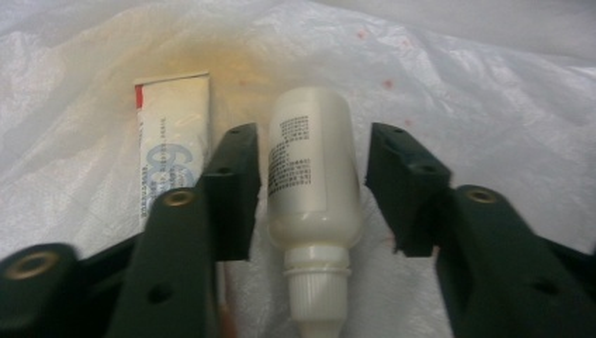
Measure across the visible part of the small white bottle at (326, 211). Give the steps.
Actual span ≈ 2.9 cm
Opposite edges: (267, 211), (360, 211)
Span in pixels = 360 − 267 = 93 px
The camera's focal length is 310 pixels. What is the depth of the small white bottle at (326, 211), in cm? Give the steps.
Distance from the camera = focal length × actual span ÷ span in pixels = 310 × 2.9 ÷ 93 = 9.7 cm
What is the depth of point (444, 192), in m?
0.076
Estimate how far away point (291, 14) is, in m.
0.176
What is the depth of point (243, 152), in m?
0.089
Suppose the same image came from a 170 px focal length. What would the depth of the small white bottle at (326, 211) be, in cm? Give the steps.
Distance from the camera = focal length × actual span ÷ span in pixels = 170 × 2.9 ÷ 93 = 5.3 cm
